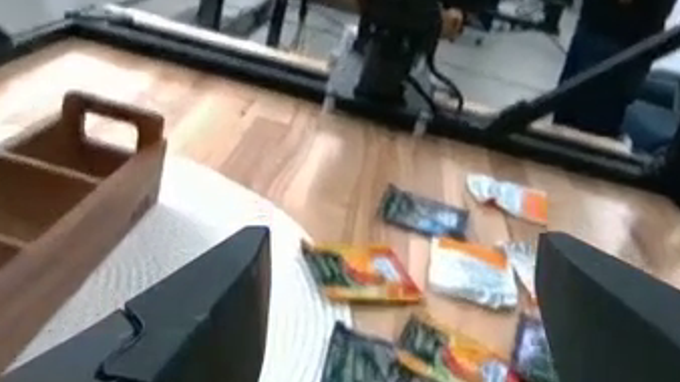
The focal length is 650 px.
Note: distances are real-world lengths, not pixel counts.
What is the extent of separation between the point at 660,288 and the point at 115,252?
0.38 meters

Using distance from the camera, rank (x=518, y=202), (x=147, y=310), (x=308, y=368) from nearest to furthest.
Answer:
(x=147, y=310) < (x=308, y=368) < (x=518, y=202)

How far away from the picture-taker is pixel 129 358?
65 millimetres

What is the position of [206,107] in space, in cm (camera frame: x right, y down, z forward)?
(-14.2, -9.0, 69.5)

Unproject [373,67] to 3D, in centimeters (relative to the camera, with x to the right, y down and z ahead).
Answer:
(3.9, -14.5, 75.1)

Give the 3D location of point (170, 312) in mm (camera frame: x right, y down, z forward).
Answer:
(-19, 14, 75)

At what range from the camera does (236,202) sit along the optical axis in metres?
0.52

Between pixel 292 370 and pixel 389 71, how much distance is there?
464 mm

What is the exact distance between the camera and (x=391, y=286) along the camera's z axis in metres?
0.46

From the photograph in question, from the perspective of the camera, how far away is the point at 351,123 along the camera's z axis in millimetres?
755

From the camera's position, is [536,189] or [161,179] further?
[536,189]

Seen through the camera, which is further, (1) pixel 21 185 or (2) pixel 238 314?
(1) pixel 21 185

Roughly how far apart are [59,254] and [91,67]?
440 millimetres

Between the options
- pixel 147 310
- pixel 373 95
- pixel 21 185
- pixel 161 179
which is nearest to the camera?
pixel 147 310

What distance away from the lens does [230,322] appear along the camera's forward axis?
0.08 meters

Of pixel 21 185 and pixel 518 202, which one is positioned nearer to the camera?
pixel 21 185

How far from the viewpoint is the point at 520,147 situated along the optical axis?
31.48 inches

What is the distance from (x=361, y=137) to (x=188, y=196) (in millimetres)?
261

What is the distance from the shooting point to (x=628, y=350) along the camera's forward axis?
79mm

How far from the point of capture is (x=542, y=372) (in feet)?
1.35

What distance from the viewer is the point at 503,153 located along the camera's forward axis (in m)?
0.80

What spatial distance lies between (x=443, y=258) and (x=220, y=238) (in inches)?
6.89

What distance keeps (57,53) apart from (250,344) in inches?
28.94
